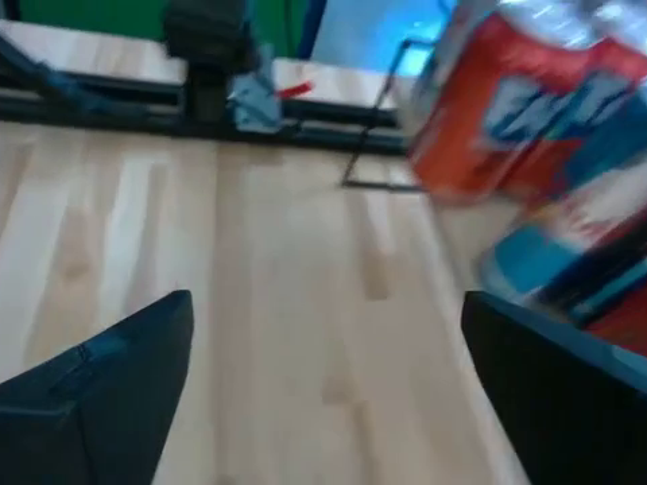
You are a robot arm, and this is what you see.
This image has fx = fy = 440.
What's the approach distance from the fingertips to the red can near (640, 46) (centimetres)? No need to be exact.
16
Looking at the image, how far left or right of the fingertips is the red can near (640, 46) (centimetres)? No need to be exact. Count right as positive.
18
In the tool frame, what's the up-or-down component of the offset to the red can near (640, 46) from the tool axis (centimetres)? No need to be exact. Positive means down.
-7
